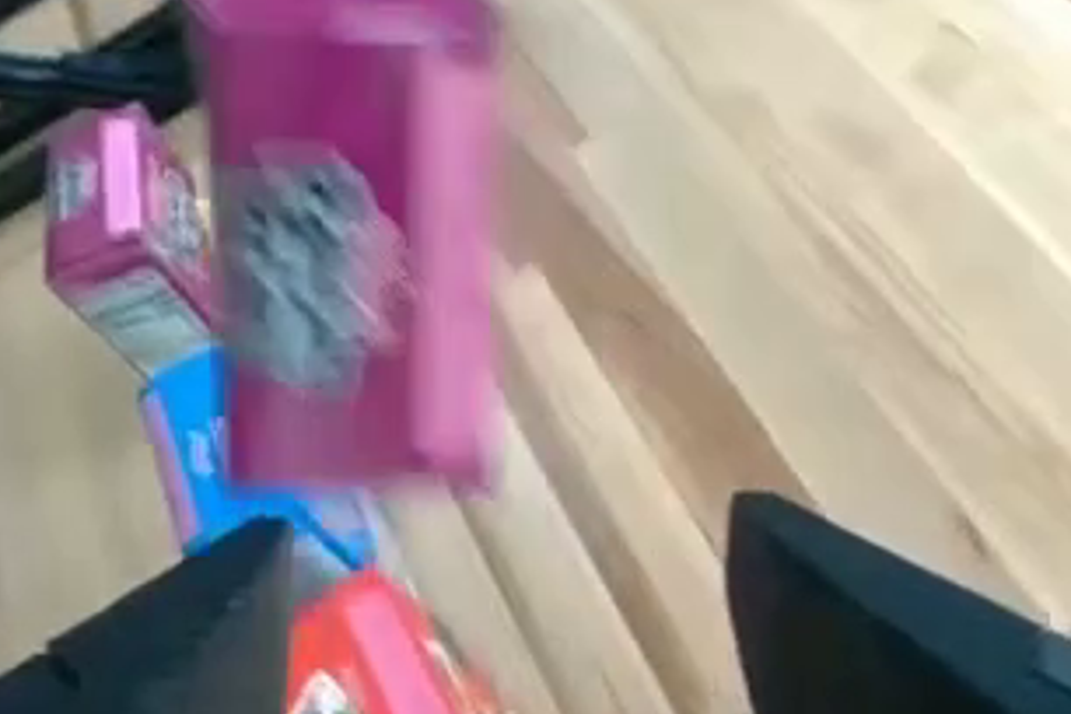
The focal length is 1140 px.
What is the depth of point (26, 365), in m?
0.567
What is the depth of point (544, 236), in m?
0.550
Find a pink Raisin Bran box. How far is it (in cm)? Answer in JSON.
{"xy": [124, 239], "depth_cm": 40.4}
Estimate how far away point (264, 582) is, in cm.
9.1
